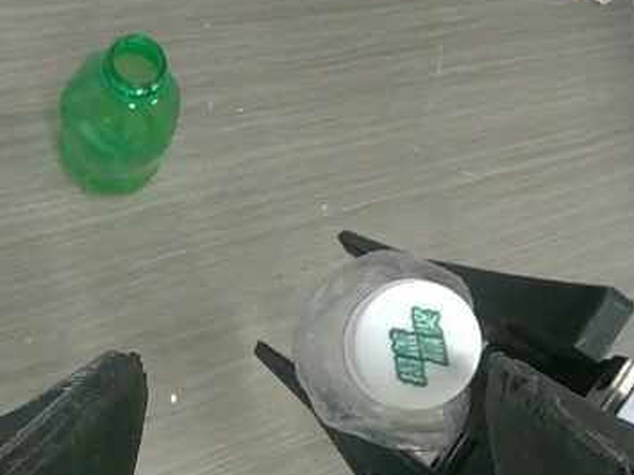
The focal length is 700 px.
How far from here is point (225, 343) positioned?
0.472 metres

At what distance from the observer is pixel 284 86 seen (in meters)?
0.523

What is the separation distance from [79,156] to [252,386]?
0.189 metres

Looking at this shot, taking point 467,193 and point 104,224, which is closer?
point 104,224

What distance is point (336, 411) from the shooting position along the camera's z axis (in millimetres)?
207

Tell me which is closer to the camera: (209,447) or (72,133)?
(72,133)

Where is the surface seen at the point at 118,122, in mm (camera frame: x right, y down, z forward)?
(-96, -56, 348)

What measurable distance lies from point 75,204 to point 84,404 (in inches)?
14.26

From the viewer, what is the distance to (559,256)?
59.2cm

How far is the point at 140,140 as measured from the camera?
36.1 centimetres

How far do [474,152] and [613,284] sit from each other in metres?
0.175

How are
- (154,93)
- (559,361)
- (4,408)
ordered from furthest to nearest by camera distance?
(4,408), (154,93), (559,361)

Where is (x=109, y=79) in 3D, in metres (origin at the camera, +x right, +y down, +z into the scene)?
(-0.093, -0.071, 0.323)

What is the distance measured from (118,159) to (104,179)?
4.3 centimetres

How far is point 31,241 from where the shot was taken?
439mm

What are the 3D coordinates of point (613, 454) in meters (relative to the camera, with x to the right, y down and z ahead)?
(0.039, 0.029, 0.089)

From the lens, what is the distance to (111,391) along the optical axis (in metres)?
0.125

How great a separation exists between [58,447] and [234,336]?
37.9cm

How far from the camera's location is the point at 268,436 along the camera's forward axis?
1.546ft

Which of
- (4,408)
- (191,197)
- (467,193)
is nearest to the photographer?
(4,408)

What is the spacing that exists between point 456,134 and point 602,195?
0.156 m

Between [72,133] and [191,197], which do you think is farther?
[191,197]

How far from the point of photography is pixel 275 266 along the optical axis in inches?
19.51
